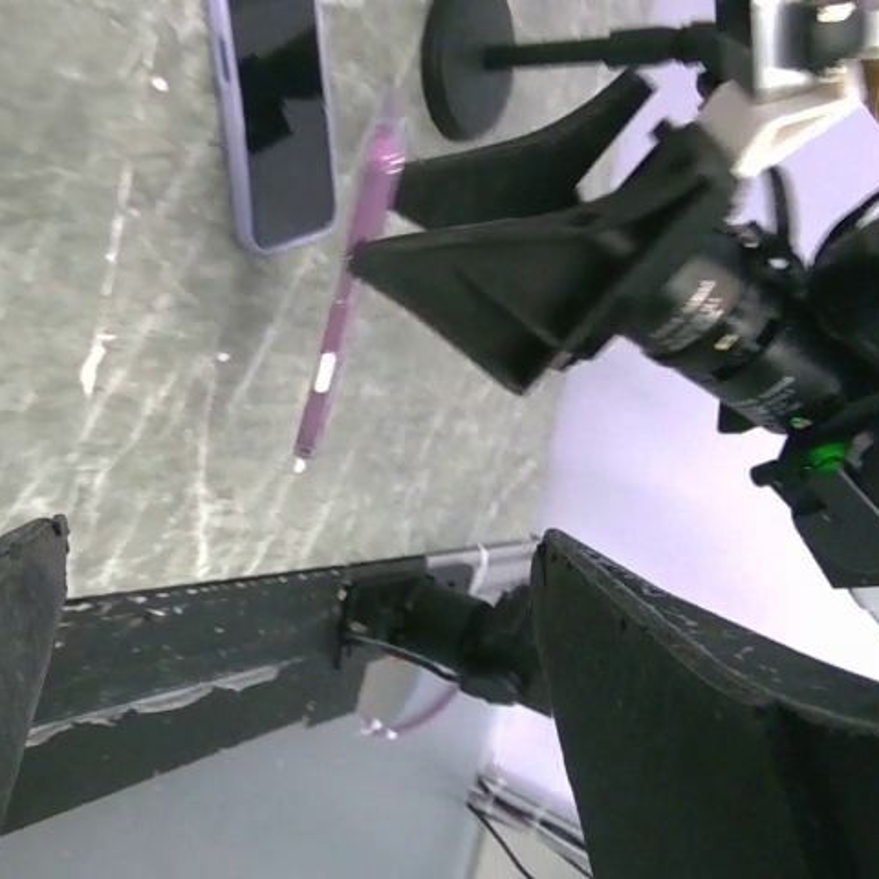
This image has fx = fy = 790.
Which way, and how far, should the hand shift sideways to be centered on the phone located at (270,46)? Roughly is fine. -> Best guess: 1 in left.
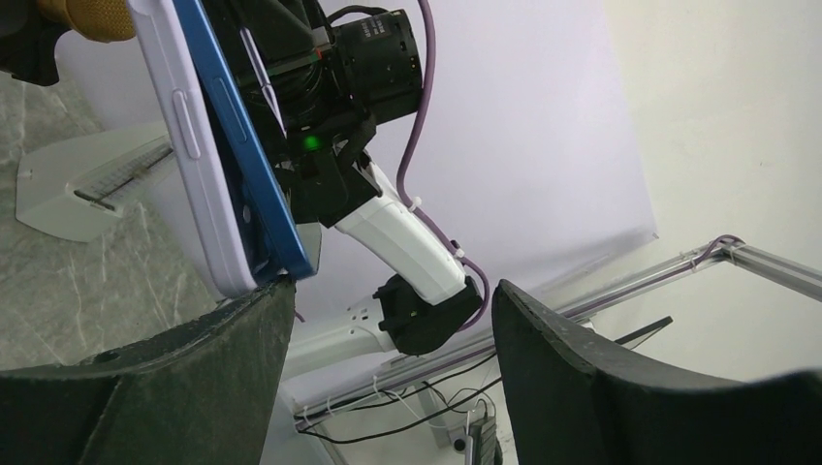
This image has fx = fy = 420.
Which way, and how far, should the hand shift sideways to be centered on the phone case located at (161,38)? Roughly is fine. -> Best guess: 2 in left.
